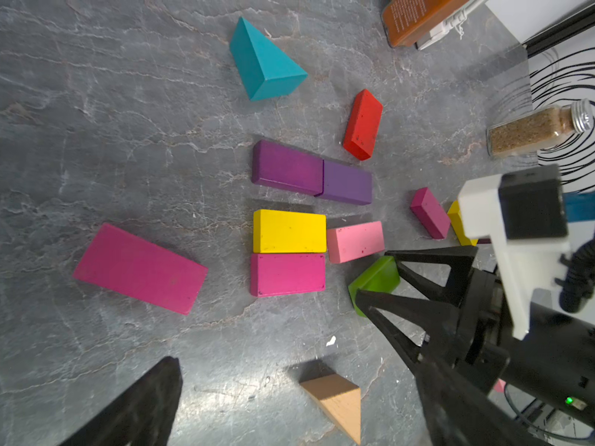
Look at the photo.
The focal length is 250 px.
distance camera to the jar at (x=529, y=131): 38.8 centimetres.
depth diff pixel (x=281, y=29) - the desk at (x=59, y=116): 8.6 centimetres.
3D dist the jar at (x=529, y=131) to the tan wedge at (x=338, y=402): 46.6 centimetres.
extra depth of pixel (x=355, y=286) over pixel (x=263, y=281): 5.0 centimetres.
closer one (the tan wedge at (x=338, y=402), pixel (x=420, y=271)): The tan wedge at (x=338, y=402).
pixel (x=435, y=377) distance from viewpoint: 8.2 centimetres.
pixel (x=523, y=370) distance from lens: 15.8 centimetres.
